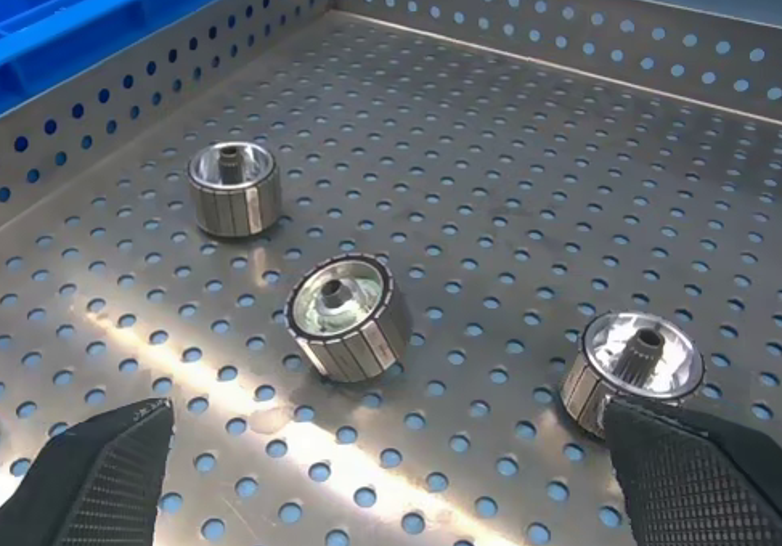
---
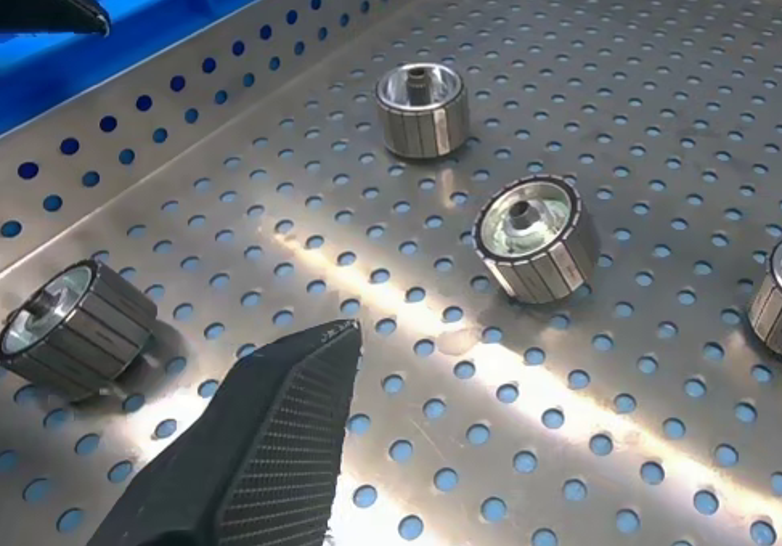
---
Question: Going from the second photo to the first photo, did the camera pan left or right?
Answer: right

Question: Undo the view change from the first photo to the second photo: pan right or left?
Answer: right

